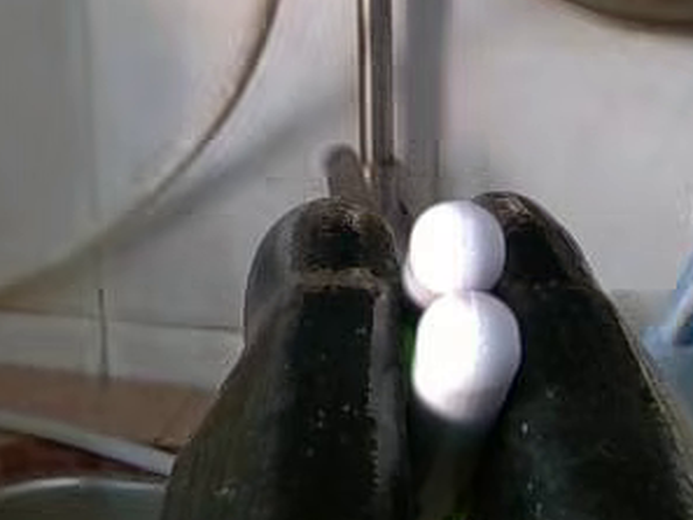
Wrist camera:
Q: does the point at (612, 390) exceed 0.1 metres in distance from the camera
A: no
Q: Give me the difference in range between the point at (8, 22) and the point at (654, 334), the first being farther. Answer in m. Reply in plain English.
A: Roughly 0.076 metres.
Q: Give the 3D distance separating the point at (654, 334) and the point at (451, 448). Answer in m. Reply in plain English.
A: Around 0.377 metres.
Q: Less than 0.2 metres between the lens and the point at (598, 61)?
A: no
Q: From where this photo was taken, how far away is the point at (451, 448)? Answer in m. Reply in plain English.
A: 0.074 metres.
Q: Distance of the point at (645, 75) from the lens? Answer in m. Reply in plain English.
A: I'd estimate 0.453 metres.
